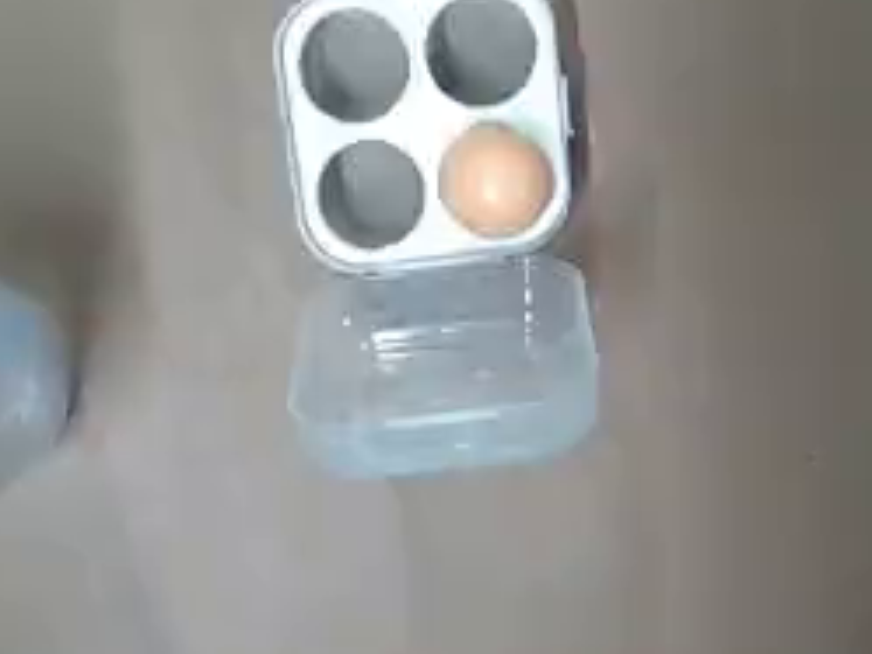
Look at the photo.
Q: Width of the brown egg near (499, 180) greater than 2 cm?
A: Yes
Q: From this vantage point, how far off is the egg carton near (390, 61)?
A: Approx. 50.3 cm
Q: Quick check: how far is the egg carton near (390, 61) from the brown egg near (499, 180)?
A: Approx. 6.8 cm
